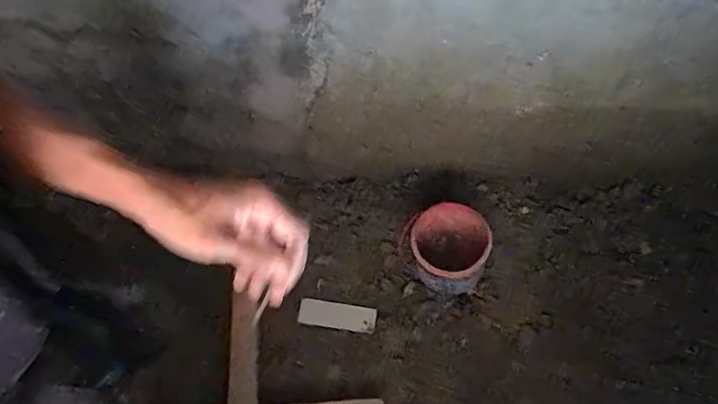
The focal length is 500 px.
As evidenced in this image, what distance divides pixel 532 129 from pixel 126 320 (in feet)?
3.31

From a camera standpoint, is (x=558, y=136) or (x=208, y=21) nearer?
(x=208, y=21)

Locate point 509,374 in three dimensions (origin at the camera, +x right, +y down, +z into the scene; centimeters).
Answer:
(36.8, 42.1, 121.4)

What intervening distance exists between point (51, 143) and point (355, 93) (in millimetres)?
833

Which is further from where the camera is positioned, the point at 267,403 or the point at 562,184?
the point at 562,184

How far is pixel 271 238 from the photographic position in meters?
0.41

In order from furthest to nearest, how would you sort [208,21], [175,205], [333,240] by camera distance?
1. [333,240]
2. [208,21]
3. [175,205]

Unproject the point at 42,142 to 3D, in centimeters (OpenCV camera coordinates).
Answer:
(-22.1, -4.1, 34.6)

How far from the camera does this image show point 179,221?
37.2 centimetres

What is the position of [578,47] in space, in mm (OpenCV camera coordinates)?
(452, -318, 1023)

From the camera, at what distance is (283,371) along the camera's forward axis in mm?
1212

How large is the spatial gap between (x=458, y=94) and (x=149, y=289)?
2.770 feet

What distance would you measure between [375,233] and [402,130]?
289mm

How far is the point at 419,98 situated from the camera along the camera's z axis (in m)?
1.15

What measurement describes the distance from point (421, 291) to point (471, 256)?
0.554 feet

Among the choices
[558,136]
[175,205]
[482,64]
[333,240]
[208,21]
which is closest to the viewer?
[175,205]

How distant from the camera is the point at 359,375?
121.9 cm

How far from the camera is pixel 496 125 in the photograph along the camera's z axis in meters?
1.22

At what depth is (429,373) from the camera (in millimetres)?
1216

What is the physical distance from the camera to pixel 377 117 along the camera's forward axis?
119.7 cm

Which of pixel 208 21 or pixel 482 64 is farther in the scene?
pixel 482 64

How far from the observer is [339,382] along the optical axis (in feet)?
3.96

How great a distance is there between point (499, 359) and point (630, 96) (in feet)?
2.23
